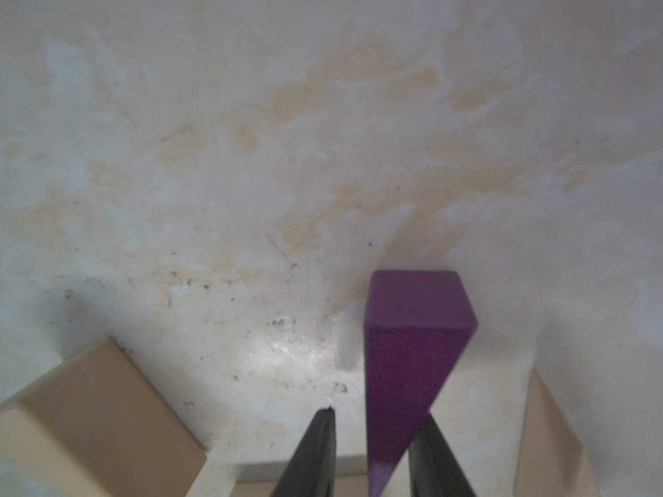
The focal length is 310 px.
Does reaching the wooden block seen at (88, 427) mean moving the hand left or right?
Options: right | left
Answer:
left
